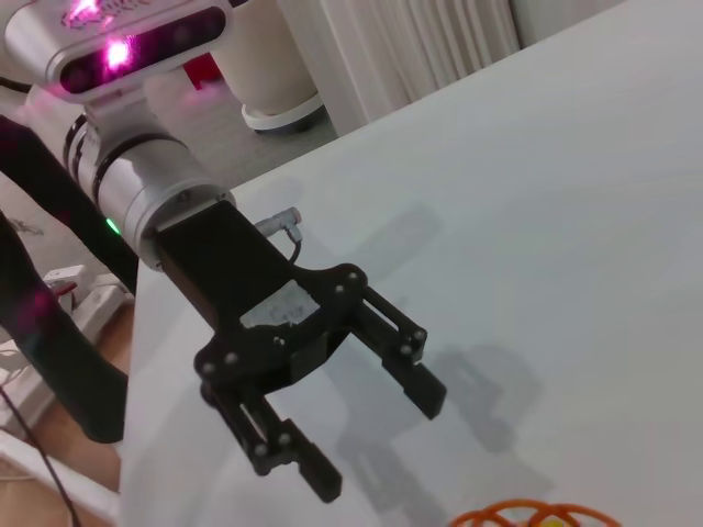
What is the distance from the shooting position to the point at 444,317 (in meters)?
0.426

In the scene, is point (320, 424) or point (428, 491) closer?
point (428, 491)

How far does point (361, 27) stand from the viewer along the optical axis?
5.438 ft

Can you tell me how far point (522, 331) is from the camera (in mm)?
394

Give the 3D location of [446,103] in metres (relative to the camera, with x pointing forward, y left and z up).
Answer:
(0.635, -0.084, 0.153)

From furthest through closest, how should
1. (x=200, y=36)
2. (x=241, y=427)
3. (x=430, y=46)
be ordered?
(x=430, y=46) > (x=200, y=36) > (x=241, y=427)

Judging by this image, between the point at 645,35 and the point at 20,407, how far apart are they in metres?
1.876

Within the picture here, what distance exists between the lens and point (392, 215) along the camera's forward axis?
53.3 centimetres

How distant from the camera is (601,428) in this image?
0.330 metres

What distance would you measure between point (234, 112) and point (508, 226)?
2.499m

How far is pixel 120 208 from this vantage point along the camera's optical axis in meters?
0.365

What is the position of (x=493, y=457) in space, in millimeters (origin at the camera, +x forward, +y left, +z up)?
(340, -69, -98)

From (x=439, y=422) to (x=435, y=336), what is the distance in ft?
0.212

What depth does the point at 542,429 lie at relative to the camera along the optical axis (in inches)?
13.45

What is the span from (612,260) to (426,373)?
0.171m

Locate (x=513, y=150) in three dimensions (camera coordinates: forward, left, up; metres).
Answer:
(0.535, -0.124, 0.091)

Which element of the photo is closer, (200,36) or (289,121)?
(200,36)

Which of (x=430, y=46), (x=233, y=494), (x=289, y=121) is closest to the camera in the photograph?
(x=233, y=494)

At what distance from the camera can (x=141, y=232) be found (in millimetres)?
354

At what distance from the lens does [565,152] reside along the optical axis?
0.508 m

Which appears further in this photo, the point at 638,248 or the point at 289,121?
the point at 289,121

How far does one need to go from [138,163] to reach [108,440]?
1.340m

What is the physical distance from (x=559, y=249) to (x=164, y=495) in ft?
0.954
